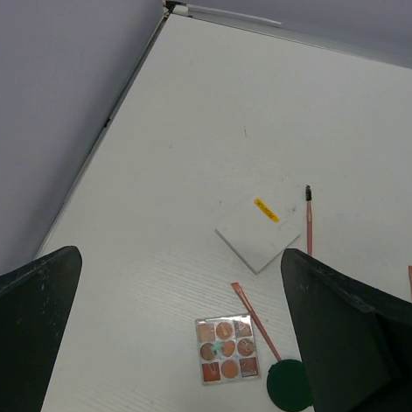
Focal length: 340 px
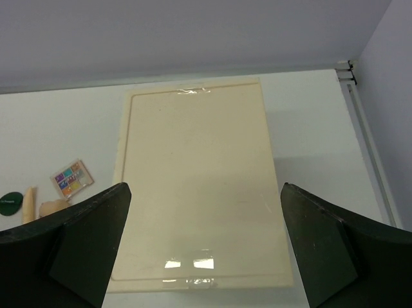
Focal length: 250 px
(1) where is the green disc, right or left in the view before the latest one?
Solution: Right.
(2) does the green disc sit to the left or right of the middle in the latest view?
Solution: Left.
